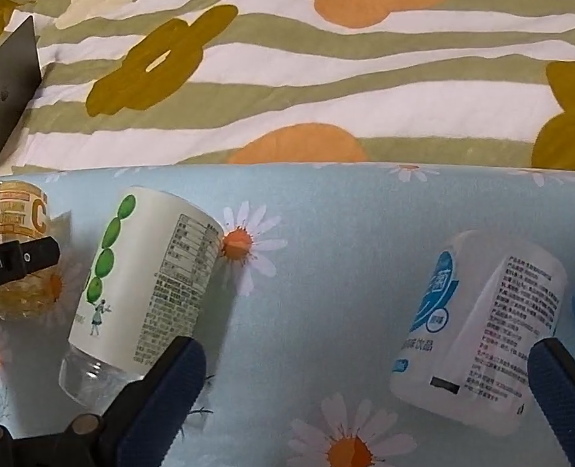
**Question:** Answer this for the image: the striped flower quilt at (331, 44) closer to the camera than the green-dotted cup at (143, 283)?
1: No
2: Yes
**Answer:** 1: No

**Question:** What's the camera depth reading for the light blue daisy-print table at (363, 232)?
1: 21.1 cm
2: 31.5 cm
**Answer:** 1: 21.1 cm

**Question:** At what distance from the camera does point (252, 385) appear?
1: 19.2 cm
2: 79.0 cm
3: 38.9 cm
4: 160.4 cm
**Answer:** 1: 19.2 cm

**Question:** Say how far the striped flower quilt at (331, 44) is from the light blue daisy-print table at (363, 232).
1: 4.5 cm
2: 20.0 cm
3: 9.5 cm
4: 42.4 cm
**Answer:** 4: 42.4 cm

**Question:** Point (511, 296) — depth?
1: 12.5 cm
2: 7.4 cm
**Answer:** 1: 12.5 cm

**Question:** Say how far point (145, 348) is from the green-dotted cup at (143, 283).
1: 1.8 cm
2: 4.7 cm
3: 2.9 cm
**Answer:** 3: 2.9 cm

